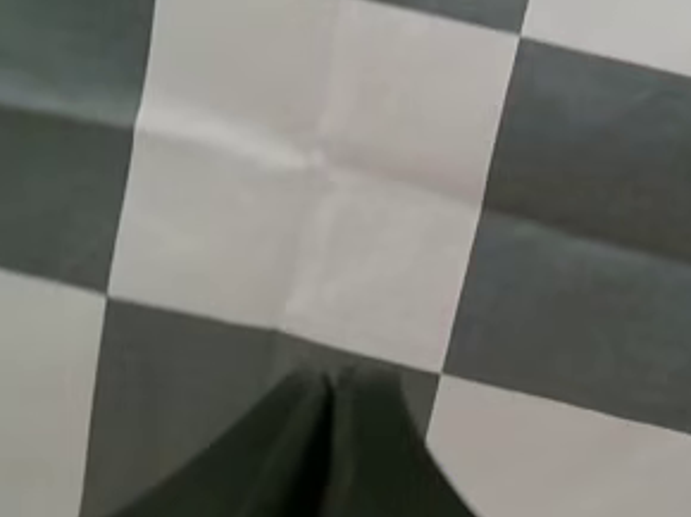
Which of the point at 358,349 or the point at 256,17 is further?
the point at 358,349

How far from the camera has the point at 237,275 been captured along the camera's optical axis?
41.7cm

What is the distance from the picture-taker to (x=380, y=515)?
83 mm

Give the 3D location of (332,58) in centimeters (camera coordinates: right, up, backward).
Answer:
(-0.5, 8.1, -37.0)

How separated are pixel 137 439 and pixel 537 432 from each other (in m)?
0.186

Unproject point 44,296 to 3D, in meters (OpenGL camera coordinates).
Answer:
(-0.135, -0.016, -0.436)

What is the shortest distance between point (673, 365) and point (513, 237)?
0.090 m

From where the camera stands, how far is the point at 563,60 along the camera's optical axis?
34.8 centimetres

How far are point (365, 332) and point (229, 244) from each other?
7.1cm

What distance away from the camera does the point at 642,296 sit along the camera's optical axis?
383 millimetres

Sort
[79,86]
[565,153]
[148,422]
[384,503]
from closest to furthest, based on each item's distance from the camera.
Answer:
[384,503] → [565,153] → [79,86] → [148,422]

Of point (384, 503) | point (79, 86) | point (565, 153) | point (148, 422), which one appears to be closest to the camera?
point (384, 503)

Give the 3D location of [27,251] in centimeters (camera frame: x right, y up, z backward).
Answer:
(-14.1, 0.4, -43.0)

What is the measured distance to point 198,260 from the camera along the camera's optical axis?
1.372ft

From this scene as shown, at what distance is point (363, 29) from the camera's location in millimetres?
362

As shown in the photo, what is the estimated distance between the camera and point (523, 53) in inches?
13.81

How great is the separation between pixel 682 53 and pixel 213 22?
188 mm

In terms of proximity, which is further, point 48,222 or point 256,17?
point 48,222

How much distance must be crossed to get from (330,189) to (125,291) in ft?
0.353

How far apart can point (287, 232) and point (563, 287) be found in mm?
120

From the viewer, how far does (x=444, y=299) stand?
40.0 centimetres

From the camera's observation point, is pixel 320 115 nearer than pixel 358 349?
Yes

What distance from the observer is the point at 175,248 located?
1.371 ft
